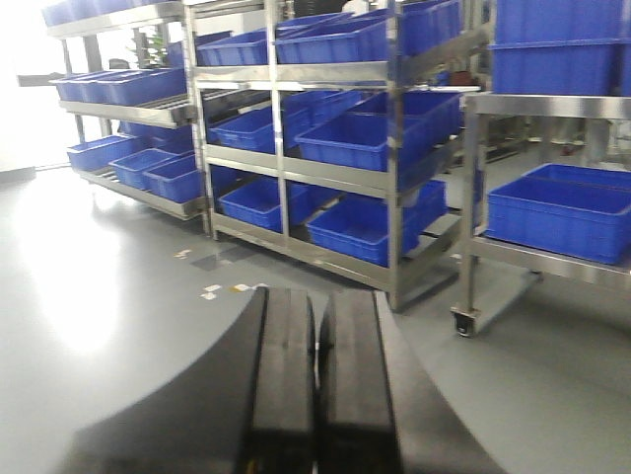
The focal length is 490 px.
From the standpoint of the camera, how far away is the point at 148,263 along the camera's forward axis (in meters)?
2.484

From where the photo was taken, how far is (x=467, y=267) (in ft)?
5.503

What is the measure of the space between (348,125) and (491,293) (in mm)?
929

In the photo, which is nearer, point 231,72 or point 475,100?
point 475,100

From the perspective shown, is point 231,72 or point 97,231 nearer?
point 231,72

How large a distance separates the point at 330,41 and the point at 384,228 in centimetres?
81.9

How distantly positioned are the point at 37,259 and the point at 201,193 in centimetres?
92.6

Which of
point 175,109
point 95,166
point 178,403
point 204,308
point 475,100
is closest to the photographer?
point 178,403

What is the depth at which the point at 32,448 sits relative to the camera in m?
1.342

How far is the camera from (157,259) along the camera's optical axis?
253.5cm

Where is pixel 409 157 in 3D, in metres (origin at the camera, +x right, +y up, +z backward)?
(0.386, 0.210, -1.822)

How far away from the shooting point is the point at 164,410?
0.069 metres

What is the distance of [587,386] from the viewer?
146.1cm

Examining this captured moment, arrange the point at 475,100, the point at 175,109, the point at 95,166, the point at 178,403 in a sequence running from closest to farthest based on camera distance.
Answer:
the point at 178,403 < the point at 475,100 < the point at 175,109 < the point at 95,166

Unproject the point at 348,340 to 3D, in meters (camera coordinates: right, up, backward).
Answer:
(0.008, -0.023, -0.090)

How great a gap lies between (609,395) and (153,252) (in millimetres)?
2102

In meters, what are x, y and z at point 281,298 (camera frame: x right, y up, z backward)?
(-0.005, -0.018, -0.105)

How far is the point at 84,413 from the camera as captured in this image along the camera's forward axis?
146.6 centimetres

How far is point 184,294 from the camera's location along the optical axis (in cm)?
213.9

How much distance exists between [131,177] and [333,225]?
1.420 m

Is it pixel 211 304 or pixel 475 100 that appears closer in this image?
pixel 475 100

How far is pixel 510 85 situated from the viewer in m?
1.471

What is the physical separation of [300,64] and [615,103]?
1084mm
